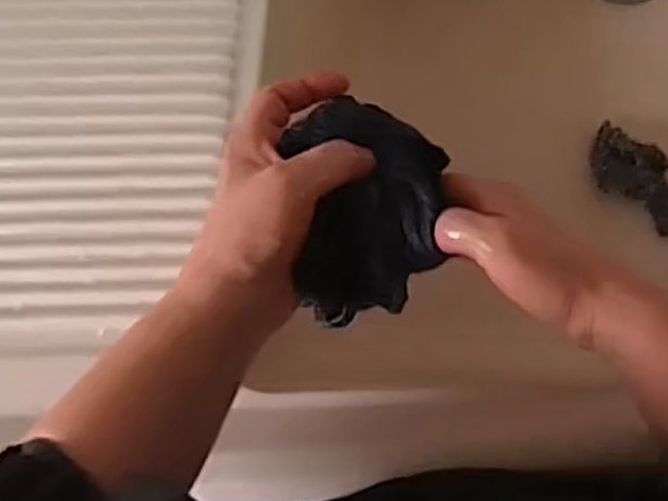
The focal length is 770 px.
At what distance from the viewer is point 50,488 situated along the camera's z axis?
343mm

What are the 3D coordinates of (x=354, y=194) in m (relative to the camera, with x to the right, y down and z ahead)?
(0.013, -0.030, 0.404)

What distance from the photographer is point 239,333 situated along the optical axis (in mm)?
376

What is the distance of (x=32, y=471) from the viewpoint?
1.133 feet

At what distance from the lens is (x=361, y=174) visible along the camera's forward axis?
400 millimetres

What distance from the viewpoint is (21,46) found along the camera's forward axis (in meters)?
0.609

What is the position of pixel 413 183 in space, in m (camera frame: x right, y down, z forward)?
(0.042, -0.035, 0.391)

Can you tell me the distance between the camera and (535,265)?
1.170ft

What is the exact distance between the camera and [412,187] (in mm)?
391

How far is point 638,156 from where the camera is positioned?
2.054 ft

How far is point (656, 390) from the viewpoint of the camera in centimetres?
34.6

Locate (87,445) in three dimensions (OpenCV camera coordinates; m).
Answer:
(-0.091, 0.074, 0.351)
